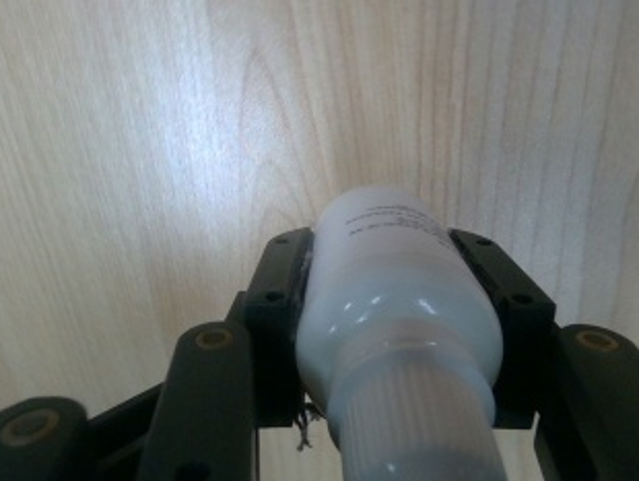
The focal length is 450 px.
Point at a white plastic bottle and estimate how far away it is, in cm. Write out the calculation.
Pixel: (398, 331)
Edges: (297, 344), (499, 338)
Size in pixels = √((499 − 297)² + (344 − 338)²) = 202 px
True size ≈ 3.3 cm
Depth = focal length × true size / size in pixels = 450 × 3.3 / 202 = 7.4 cm
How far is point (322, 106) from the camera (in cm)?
13.2
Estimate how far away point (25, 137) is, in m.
0.135
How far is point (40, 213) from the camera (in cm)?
14.4
